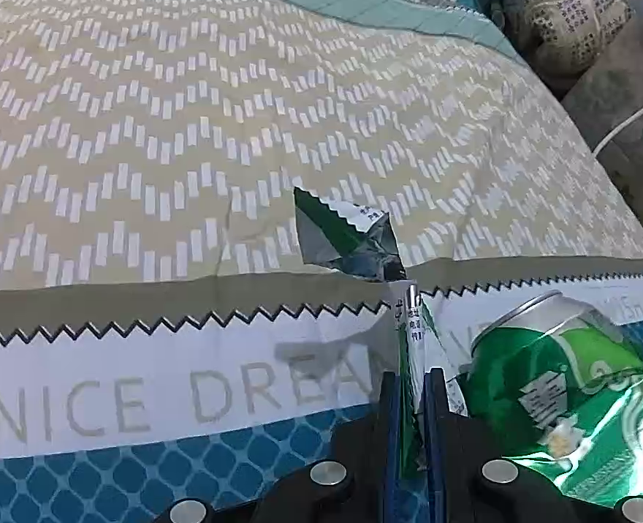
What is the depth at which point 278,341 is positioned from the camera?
176mm

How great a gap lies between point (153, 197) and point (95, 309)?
0.060m

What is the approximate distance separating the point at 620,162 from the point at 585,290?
400mm

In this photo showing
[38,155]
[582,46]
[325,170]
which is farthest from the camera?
[582,46]

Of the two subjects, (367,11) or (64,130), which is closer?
(64,130)

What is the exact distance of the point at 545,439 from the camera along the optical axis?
0.501 ft

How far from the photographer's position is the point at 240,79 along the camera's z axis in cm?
26.3

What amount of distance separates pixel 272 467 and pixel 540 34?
0.667 metres

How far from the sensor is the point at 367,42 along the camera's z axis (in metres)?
0.358

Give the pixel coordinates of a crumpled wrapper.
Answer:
(351,242)

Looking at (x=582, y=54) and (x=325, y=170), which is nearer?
(x=325, y=170)

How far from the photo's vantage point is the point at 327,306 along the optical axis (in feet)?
0.635

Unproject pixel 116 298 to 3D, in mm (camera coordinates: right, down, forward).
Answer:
(-80, 13, 161)

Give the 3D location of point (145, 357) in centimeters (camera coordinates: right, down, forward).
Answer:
(-6.5, 3.3, 15.3)

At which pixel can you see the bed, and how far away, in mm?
[58, 118], 198 mm

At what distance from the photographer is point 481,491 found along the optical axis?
7.0cm

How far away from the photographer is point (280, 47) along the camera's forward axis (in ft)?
0.974

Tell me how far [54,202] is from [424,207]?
0.197m

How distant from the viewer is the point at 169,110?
0.227 metres
